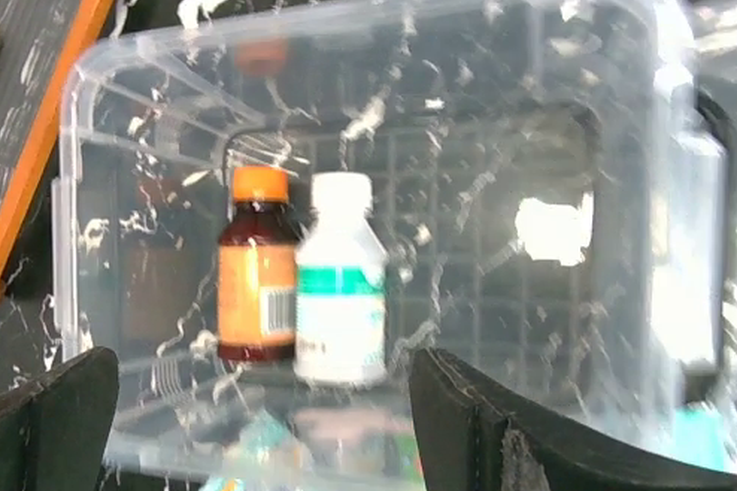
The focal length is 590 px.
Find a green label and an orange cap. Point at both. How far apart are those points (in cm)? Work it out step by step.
Green label: pixel (315, 279), depth: about 27.7 cm
Orange cap: pixel (258, 182), depth: about 29.5 cm
Difference across the image: about 5.6 cm
Depth difference = 29.5 - 27.7 = 1.8 cm
Straight-line distance = sqrt(difference across the image^2 + depth difference^2) = sqrt(5.6^2 + 1.8^2) = 5.9 cm
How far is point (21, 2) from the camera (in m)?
0.39
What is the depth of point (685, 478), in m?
0.06
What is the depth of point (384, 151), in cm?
30.8
